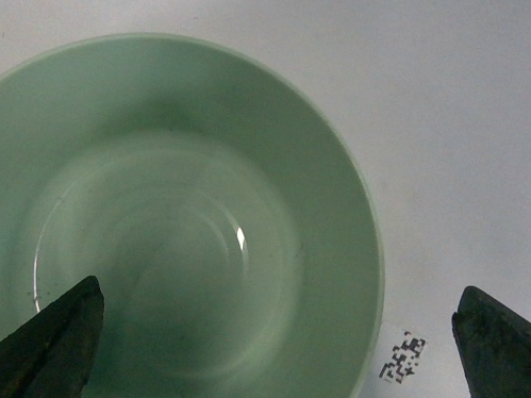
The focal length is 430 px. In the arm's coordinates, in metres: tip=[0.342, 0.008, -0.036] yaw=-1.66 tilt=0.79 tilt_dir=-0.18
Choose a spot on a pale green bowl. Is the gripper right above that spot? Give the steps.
Pale green bowl: pixel (152, 164)
Where the gripper would land: (256, 297)
Gap right in the picture ≈ -0.038 m
Gap up in the picture ≈ 0.046 m
Picture right, in the arm's axes = (cos(yaw), sin(yaw)) = (cos(-1.66), sin(-1.66)) = (-0.089, -0.996)
Picture up, in the arm's axes = (-sin(yaw), cos(yaw)) = (0.996, -0.089)
Move = gap right × picture right + gap up × picture up = -0.038 × (-0.089, -0.996) + 0.046 × (0.996, -0.089) = (0.049, 0.034) m
New position = tip + move = (0.342, 0.008) + (0.049, 0.034) = (0.391, 0.042) m
Length of the move = √(0.049² + 0.034²) = 0.060 m
Lined up (within 0.02 m)? 0.060 ≥ 0.02, so no
